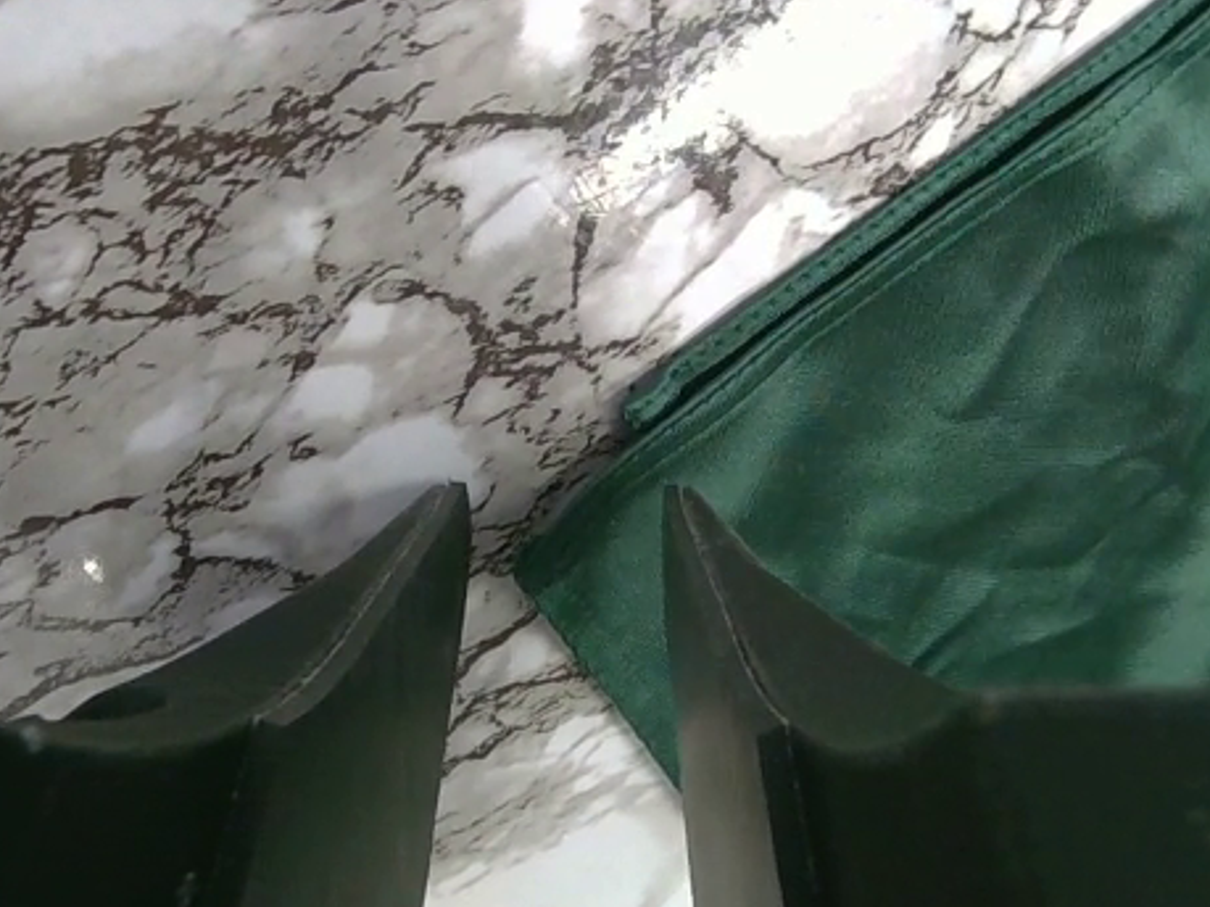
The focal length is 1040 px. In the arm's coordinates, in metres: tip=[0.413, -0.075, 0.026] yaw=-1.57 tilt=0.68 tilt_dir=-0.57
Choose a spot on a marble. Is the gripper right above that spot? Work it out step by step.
Marble: at (267, 117)
Going straight down, the gripper lands at: (537, 483)
Gap right in the image ≈ -0.034 m
Gap up in the image ≈ 0.055 m
Image right, in the arm's axes = (cos(yaw), sin(yaw)) = (cos(-1.57), sin(-1.57)) = (0.001, -1.000)
Image up, in the arm's axes = (-sin(yaw), cos(yaw)) = (1.000, 0.001)
Move = gap right × image right + gap up × image up = -0.034 × (0.001, -1.000) + 0.055 × (1.000, 0.001) = (0.055, 0.034) m
Target = tip + move = (0.413, -0.075) + (0.055, 0.034) = (0.468, -0.041) m
Distance to move = √(0.055² + 0.034²) = 0.065 m
Lined up (within 0.02 m)? 0.065 ≥ 0.02, so no
